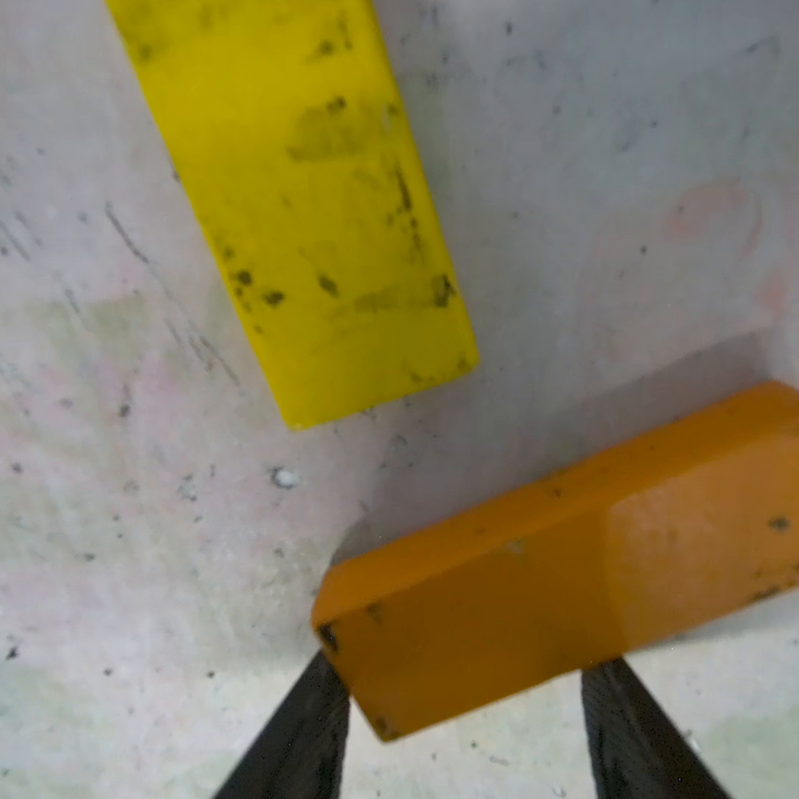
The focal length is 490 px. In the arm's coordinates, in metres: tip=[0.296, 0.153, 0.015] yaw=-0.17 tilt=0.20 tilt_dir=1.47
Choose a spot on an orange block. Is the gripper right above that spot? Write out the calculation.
Orange block: pixel (579, 565)
Spot straight below the gripper: (455, 661)
Offset right in the image ≈ 0.018 m
Offset up in the image ≈ 0.030 m
Image right, in the arm's axes = (cos(yaw), sin(yaw)) = (cos(-0.17), sin(-0.17)) = (0.986, -0.169)
Image up, in the arm's axes = (-sin(yaw), cos(yaw)) = (0.169, 0.986)
Move = offset right × image right + offset up × image up = 0.018 × (0.986, -0.169) + 0.030 × (0.169, 0.986) = (0.023, 0.027) m
Target = tip + move = (0.296, 0.153) + (0.023, 0.027) = (0.319, 0.180) m
Distance to move = √(0.023² + 0.027²) = 0.035 m
Lined up (within 0.02 m)? 0.035 ≥ 0.02, so no
